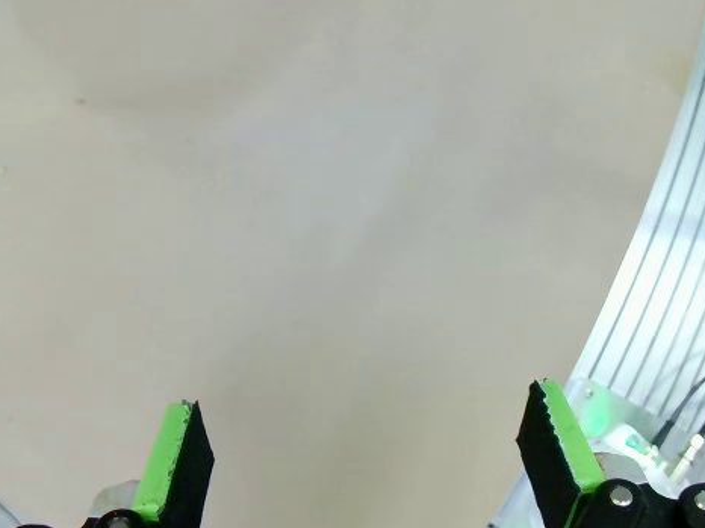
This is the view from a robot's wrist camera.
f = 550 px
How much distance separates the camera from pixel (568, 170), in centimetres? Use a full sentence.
The camera is separated from pixel (568, 170) by 46.6 cm.
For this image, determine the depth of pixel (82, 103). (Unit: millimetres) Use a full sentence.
The z-distance from the camera to pixel (82, 103) is 381 mm.
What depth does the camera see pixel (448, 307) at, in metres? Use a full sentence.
Seen from the camera, pixel (448, 307) lies at a depth of 0.429 m.
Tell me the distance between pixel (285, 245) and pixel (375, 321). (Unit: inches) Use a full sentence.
The actual distance between pixel (285, 245) and pixel (375, 321) is close to 3.5 in.
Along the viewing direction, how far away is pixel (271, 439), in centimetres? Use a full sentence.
Looking through the camera, pixel (271, 439) is about 39.0 cm away.
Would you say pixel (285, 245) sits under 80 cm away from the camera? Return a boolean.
true
